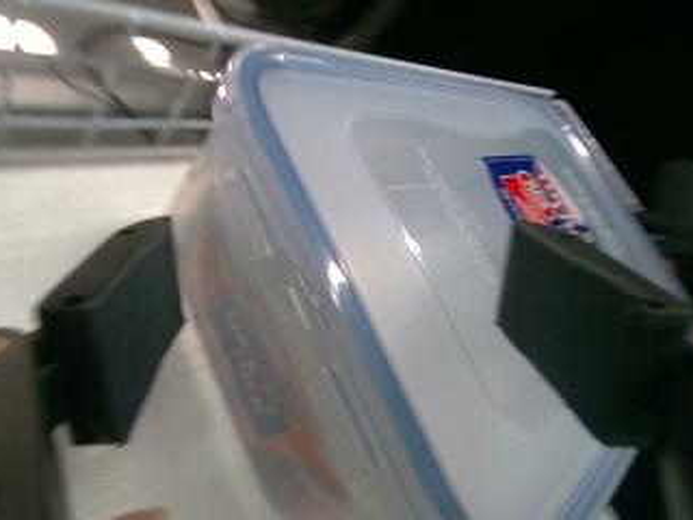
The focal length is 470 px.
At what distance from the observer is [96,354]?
0.066 m

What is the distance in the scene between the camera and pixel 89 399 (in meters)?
0.068

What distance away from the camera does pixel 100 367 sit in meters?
0.067

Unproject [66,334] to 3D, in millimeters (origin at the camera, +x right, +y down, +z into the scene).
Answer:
(-41, 11, 65)

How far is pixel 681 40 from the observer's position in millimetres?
871

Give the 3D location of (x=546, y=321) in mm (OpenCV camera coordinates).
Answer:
(36, 11, 88)

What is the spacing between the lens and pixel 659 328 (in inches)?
2.82

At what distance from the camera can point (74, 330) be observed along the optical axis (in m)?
0.064

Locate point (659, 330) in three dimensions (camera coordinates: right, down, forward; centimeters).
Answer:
(4.5, 1.0, 7.2)

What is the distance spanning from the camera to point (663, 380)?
0.247ft

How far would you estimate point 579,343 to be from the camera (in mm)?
82

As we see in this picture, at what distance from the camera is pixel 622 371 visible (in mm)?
75
